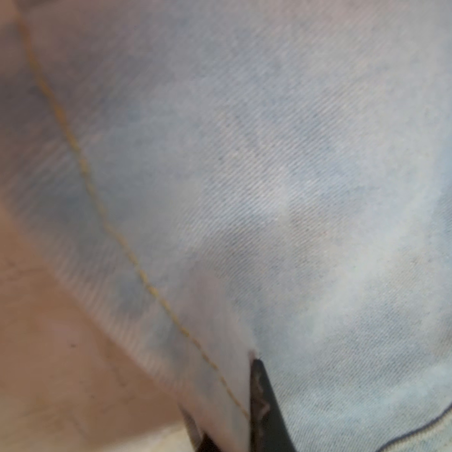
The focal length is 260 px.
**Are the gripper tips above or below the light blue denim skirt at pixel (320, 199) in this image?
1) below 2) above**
1

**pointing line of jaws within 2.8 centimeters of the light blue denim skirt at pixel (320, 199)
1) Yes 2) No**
2

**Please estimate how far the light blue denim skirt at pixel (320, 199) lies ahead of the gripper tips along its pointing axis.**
1.7 centimeters

